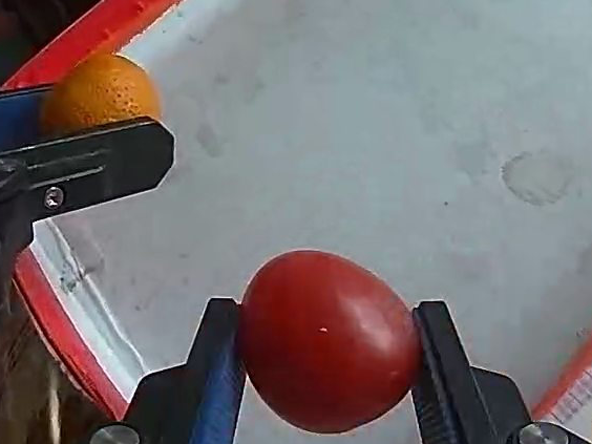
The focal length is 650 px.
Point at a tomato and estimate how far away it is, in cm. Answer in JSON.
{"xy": [332, 350], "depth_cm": 10.3}
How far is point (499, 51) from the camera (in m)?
0.217
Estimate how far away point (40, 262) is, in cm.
19.8
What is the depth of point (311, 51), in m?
0.235
